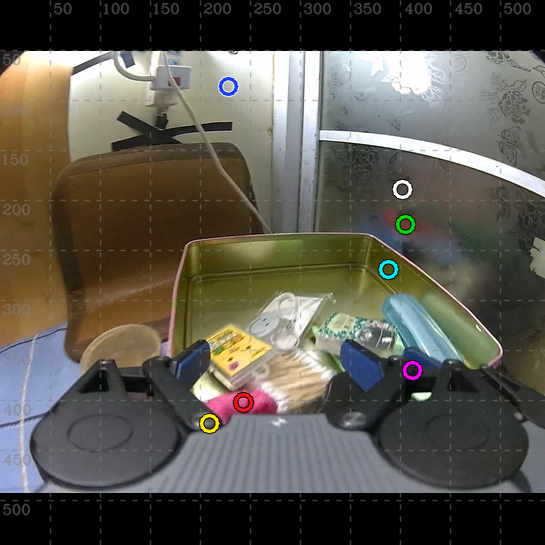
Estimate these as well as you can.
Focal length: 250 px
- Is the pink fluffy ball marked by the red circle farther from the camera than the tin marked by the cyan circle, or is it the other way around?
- The tin is further.
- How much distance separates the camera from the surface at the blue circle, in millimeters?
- Around 357 mm.
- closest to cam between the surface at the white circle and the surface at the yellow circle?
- The surface at the yellow circle is nearer the lens.
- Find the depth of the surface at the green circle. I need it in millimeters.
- 375 mm.
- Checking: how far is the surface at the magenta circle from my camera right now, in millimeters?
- 85 mm from the camera.
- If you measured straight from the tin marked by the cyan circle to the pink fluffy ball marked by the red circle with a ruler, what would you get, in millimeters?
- Best guess: 295 mm.
